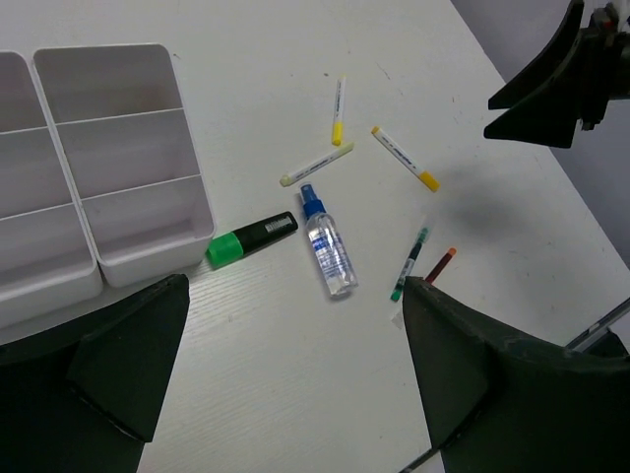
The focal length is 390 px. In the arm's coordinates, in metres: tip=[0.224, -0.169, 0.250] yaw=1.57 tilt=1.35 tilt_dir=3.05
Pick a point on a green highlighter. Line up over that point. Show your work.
Green highlighter: at (250, 238)
Going straight down, the gripper lands at: (202, 365)
Error right in the picture ≈ 0.031 m
Error up in the picture ≈ 0.124 m
Picture right, in the arm's axes = (cos(yaw), sin(yaw)) = (cos(1.57), sin(1.57)) = (0.001, 1.000)
Picture up, in the arm's axes = (-sin(yaw), cos(yaw)) = (-1.000, 0.001)
Move = error right × picture right + error up × picture up = 0.031 × (0.001, 1.000) + 0.124 × (-1.000, 0.001) = (-0.124, 0.031) m
Goal = tip + move = (0.224, -0.169) + (-0.124, 0.031) = (0.100, -0.138) m
Distance to move = √((-0.124)² + 0.031²) = 0.128 m
Lined up before the move (within 0.02 m)? 0.128 ≥ 0.02, so no
